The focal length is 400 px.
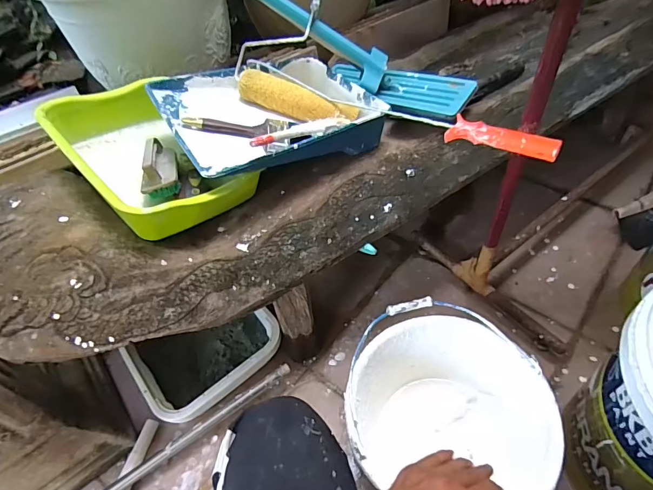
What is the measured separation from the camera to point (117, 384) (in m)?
0.870

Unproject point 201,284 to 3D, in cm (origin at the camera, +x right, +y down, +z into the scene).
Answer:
(-18.6, 5.9, 60.0)

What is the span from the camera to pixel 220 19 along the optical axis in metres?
0.832

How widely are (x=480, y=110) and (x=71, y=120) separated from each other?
0.756 meters

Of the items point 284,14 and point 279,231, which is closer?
point 279,231

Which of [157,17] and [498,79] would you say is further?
[498,79]

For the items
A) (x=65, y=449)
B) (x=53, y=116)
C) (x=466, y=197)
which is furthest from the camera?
(x=466, y=197)

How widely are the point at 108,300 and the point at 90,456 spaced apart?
38.6 cm

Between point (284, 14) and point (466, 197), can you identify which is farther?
point (466, 197)

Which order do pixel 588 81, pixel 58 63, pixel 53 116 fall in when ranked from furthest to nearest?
pixel 58 63, pixel 588 81, pixel 53 116

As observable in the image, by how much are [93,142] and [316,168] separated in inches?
15.89

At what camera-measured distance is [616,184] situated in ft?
3.342

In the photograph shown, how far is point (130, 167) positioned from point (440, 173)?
22.94 inches

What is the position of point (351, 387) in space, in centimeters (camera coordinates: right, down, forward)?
(3.7, 21.6, 60.8)

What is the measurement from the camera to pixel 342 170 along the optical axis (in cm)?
72.9

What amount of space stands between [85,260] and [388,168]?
503mm

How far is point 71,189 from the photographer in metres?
0.637

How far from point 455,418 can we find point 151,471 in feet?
1.862

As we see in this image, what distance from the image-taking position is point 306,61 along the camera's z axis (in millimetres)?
841

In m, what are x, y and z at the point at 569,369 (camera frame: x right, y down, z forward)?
(0.475, 0.243, 0.783)

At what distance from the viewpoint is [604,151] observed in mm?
1148

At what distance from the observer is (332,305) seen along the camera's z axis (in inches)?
36.25

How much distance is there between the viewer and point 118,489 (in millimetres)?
722
